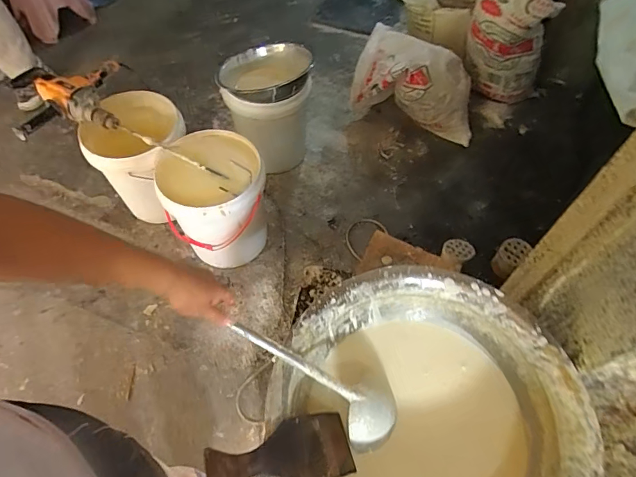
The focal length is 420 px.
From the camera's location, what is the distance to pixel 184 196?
3.725ft

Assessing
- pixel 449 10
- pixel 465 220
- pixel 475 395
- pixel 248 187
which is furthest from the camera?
pixel 449 10

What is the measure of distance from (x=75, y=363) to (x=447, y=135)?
1.494 metres

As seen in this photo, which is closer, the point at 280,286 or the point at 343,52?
the point at 280,286

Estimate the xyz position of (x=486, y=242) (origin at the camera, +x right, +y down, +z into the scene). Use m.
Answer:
(0.563, 0.012, 1.416)

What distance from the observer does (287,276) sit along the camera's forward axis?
1.384 meters

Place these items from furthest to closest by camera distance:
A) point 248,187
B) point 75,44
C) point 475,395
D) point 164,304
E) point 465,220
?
point 75,44, point 465,220, point 164,304, point 248,187, point 475,395

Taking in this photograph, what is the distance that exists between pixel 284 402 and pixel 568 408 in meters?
0.383

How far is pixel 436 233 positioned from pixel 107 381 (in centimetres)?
112.8

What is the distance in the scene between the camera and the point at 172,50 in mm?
1992

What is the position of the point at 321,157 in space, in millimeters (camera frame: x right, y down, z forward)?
(14, -313, 1638)

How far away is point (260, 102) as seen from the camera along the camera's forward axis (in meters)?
1.300

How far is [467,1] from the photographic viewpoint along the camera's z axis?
5.639 ft

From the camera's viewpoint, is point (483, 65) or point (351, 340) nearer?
point (351, 340)

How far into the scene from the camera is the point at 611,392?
0.603 metres

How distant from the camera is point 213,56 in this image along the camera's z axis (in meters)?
2.011

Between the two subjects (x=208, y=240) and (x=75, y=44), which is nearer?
(x=208, y=240)

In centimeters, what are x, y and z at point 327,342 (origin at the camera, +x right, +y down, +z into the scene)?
(1.6, 16.6, 67.8)

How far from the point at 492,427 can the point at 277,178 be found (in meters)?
1.158

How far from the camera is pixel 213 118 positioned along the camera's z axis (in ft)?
5.723

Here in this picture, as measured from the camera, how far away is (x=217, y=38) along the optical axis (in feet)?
6.634

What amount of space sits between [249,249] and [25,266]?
0.977 metres

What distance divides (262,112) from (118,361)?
86.5cm
